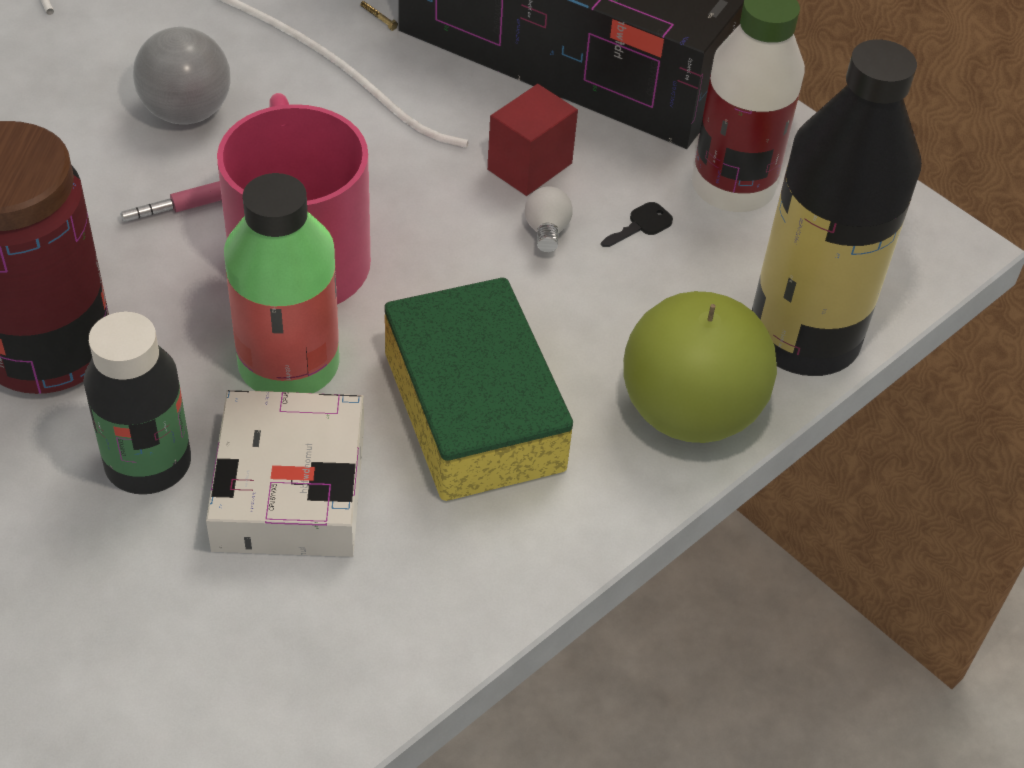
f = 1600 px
Prompt: From this vantage point, how far off is the bottle at <136, 405>?
a: 74.0 centimeters b: 248.8 centimeters c: 135.7 centimeters d: 40.4 centimeters
Response: a

Prompt: I'd like the distance from the camera to the box at <287, 474>.
a: 76.9 centimeters b: 51.4 centimeters
Response: a

Prompt: Distance from the bottle at <136, 405> to the sponge at <476, 388>?
a: 64.7 centimeters b: 16.5 centimeters c: 8.3 centimeters d: 32.6 centimeters
Response: b

Prompt: Estimate, in the real 3D scene, the distance from the spot at <240, 543> to the spot at <153, 487>.
a: 2.7 centimeters b: 5.8 centimeters c: 27.3 centimeters d: 12.6 centimeters
Response: b

